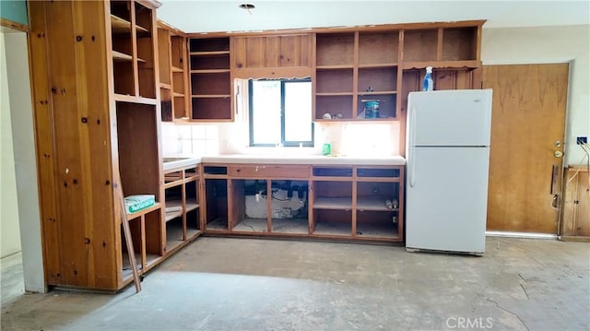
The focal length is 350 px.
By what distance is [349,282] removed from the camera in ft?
9.16

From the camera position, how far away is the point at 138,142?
3041 mm

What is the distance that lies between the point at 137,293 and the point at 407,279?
2.06 metres

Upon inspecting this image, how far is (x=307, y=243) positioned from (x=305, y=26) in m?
2.33

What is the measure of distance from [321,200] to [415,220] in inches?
43.1

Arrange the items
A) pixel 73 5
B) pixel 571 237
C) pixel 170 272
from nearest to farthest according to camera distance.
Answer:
pixel 73 5 < pixel 170 272 < pixel 571 237

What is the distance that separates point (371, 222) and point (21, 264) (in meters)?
3.53

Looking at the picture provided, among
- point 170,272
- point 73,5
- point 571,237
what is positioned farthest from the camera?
point 571,237

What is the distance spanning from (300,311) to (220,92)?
2.91 m

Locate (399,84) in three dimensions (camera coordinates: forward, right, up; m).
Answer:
(3.87, 1.14, 0.88)

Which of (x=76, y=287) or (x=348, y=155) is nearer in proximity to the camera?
(x=76, y=287)

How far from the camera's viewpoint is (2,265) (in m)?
3.13

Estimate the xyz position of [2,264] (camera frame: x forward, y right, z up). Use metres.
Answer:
(3.15, -2.60, -0.88)

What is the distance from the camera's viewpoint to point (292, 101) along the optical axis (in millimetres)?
4477

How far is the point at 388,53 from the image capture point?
13.1 ft

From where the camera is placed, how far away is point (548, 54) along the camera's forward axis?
3.76m

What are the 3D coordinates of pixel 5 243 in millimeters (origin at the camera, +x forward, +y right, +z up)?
(3346, -2725, -739)

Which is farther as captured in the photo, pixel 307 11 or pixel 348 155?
pixel 348 155

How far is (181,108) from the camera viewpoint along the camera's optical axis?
172 inches

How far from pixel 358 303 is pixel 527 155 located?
282 cm

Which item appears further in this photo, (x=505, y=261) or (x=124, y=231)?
(x=505, y=261)

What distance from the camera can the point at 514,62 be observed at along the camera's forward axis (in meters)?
3.85

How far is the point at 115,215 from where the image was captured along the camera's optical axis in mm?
2504
